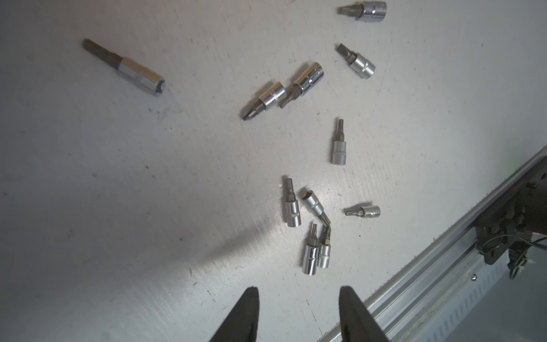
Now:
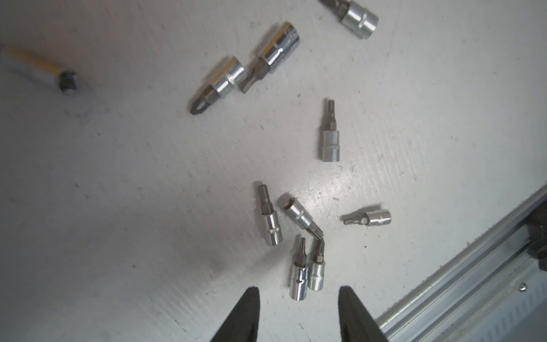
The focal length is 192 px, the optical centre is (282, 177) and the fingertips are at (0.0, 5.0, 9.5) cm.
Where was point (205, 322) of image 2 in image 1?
[232, 293]
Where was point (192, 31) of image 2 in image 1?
[249, 60]
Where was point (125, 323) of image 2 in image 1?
[166, 291]
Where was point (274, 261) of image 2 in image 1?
[291, 243]
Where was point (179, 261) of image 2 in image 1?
[217, 237]
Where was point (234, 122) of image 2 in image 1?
[271, 129]
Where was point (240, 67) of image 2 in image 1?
[282, 89]
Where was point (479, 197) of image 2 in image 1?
[441, 202]
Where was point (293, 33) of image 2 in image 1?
[320, 70]
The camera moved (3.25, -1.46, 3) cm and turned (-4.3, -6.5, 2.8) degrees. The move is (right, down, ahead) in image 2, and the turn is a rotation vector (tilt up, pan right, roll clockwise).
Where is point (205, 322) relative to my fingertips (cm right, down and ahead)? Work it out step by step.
Match in image 1: (232, 293)
Lens distortion: small
Corrected for the turn = (232, 293) rotated by (4.3, 6.5, -2.8) degrees = (261, 274)
Shift in x = 261 - 205 = 56 px
Pixels from centre = 261 - 282 = -21 px
Depth = (focal length * move right - pixels from centre * move ahead) / shift = (192 * 3.25 - (-21) * 3) / 56 = (624 - (-63)) / 56 = 687 / 56 = 12.3 cm
Right of the camera: about -5.0 cm
Down from the camera: about 8.7 cm
Offset = (right, down, depth) - fingertips = (-5.0, 8.7, 12.3) - (0.0, 5.0, 9.5) = (-5.0, 3.7, 2.8) cm
Between the fingers? no
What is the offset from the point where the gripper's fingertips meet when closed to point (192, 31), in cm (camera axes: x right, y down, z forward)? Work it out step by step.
Match in image 1: (249, 60)
Lens distortion: small
Corrected for the turn = (249, 60) rotated by (4.3, 6.5, -2.8) degrees = (264, 43)
Shift in x = 264 - 192 = 72 px
Pixels from centre = 264 - 282 = -18 px
Depth = (focal length * move right - pixels from centre * move ahead) / shift = (192 * 3.25 - (-18) * 3) / 72 = (624 - (-54)) / 72 = 678 / 72 = 9.4 cm
Right of the camera: about -4.4 cm
Down from the camera: about -6.8 cm
Offset = (right, down, depth) - fingertips = (-4.4, -6.8, 9.4) - (0.0, 5.0, 9.5) = (-4.4, -11.8, -0.1) cm
Between the fingers? no
